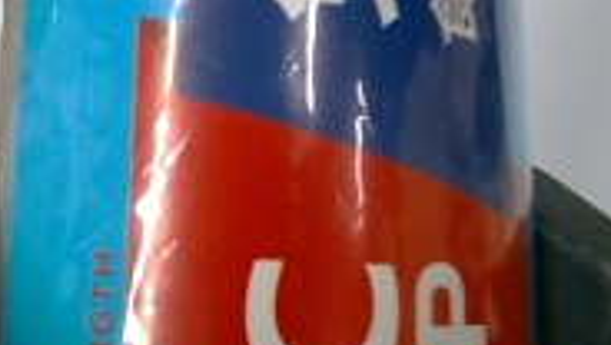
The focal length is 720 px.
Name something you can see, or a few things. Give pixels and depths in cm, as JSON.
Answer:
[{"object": "tube", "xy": [270, 157], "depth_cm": 6.3}]

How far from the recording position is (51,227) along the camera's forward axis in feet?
0.209

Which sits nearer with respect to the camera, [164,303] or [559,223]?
[164,303]

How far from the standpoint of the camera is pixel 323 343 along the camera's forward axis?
63 mm

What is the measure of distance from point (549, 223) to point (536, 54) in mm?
247

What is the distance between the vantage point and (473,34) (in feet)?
0.243

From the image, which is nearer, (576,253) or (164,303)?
(164,303)

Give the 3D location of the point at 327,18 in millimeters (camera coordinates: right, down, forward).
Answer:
(2, -14, 66)

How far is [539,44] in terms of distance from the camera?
0.319m

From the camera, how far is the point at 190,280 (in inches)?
2.43

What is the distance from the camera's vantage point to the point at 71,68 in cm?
6.5

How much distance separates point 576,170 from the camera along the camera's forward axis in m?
0.302

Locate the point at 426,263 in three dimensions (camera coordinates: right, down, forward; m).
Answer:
(0.010, 0.008, 0.068)

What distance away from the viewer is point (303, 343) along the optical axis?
6.3 cm

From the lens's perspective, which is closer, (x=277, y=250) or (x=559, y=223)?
(x=277, y=250)

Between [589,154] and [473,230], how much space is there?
249mm

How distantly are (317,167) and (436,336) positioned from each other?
0.74 inches

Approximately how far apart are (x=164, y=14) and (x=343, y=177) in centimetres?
2.2
